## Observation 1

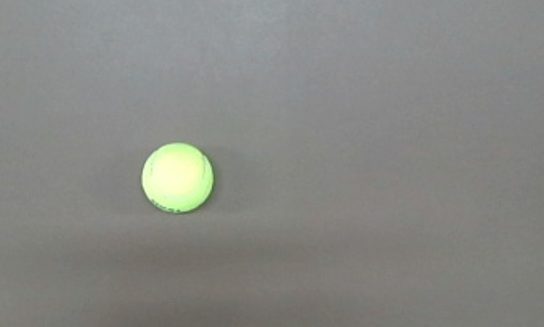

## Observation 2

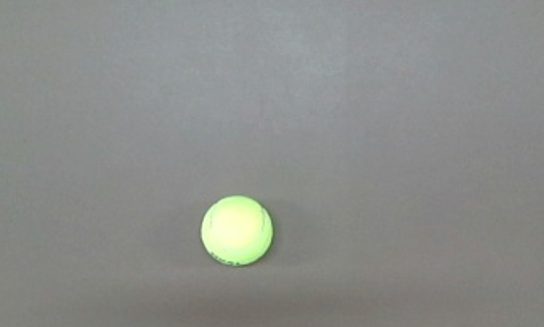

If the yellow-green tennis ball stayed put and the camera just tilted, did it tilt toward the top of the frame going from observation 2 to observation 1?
No
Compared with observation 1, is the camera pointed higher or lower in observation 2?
Higher
